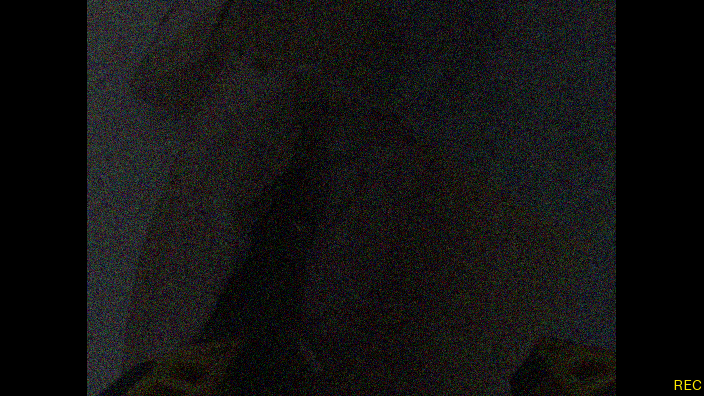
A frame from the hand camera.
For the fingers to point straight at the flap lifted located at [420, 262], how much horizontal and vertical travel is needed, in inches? right: 0.2, up: 1.7
